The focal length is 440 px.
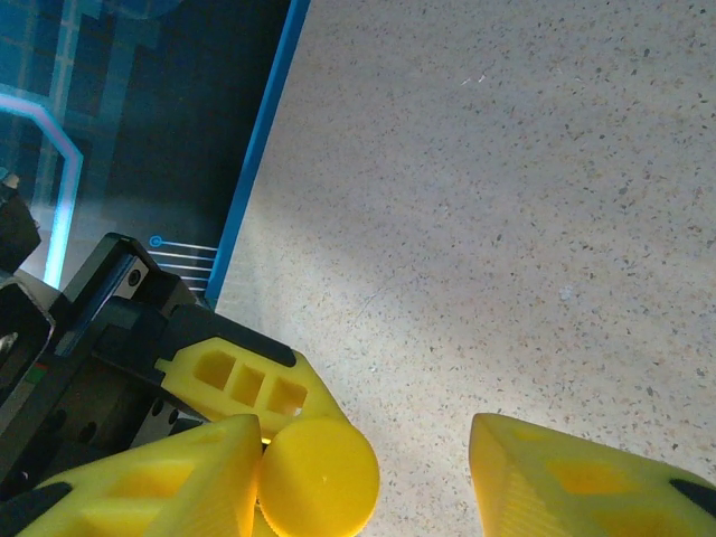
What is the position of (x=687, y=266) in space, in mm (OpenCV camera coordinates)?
(179, -3, 236)

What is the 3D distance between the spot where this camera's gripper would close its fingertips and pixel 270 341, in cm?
5.4

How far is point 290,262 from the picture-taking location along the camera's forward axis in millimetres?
528

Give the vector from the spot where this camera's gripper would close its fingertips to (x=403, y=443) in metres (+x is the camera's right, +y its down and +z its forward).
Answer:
(0.036, 0.111, 0.279)

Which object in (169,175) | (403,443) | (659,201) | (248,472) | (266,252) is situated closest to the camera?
(248,472)

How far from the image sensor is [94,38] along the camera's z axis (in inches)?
19.77

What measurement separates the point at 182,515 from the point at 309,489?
0.106 ft

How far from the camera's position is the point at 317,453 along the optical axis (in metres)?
0.087

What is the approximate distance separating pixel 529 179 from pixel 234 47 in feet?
1.552

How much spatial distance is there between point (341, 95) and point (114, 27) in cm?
28.4

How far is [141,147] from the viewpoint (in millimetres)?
579

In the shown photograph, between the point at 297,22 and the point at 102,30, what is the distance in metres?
0.233

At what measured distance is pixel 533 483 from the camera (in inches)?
2.45

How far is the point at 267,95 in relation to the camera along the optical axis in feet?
2.022

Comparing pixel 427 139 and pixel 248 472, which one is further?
pixel 427 139

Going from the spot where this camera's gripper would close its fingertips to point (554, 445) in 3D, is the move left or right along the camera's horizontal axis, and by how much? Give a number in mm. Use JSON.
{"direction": "right", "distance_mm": 31}

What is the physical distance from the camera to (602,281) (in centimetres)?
26.8

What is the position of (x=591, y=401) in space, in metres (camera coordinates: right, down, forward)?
(0.142, 0.078, 0.266)

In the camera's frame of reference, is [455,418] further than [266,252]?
No

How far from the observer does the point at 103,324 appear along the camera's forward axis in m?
0.126

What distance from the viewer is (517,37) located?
328mm

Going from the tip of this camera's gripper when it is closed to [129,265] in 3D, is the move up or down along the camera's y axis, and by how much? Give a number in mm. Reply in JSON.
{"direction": "up", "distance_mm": 37}

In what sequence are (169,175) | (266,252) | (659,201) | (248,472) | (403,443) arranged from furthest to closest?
(169,175), (266,252), (403,443), (659,201), (248,472)

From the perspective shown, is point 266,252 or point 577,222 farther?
point 266,252

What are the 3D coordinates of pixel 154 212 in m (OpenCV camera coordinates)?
(-0.294, -0.088, 0.625)

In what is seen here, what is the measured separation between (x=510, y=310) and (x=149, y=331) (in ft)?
0.820

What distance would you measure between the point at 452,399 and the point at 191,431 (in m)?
0.286
